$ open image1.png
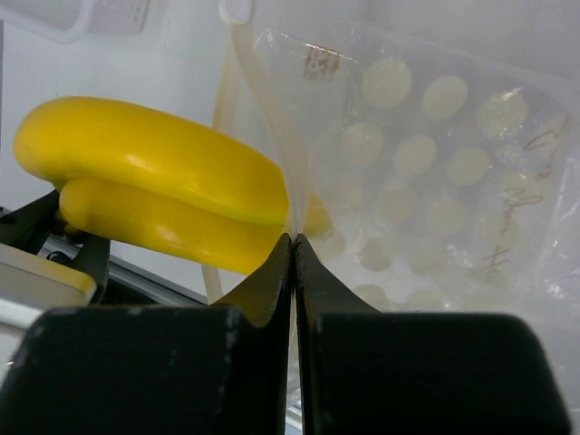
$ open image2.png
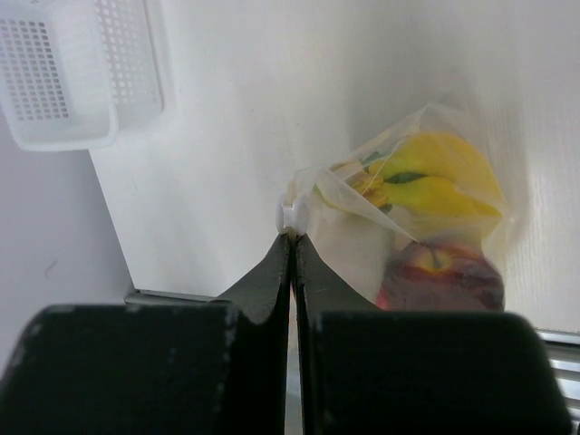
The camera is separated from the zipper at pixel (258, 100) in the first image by 39cm.
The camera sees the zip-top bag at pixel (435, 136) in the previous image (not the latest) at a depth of 33cm.
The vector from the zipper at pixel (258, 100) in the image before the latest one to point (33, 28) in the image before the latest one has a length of 23cm.
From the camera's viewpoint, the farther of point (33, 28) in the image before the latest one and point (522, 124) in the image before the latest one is point (33, 28) in the image before the latest one.
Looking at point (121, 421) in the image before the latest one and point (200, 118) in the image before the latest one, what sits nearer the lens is point (121, 421) in the image before the latest one.
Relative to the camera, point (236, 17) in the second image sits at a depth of 39cm.
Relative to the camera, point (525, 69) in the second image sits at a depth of 26cm.
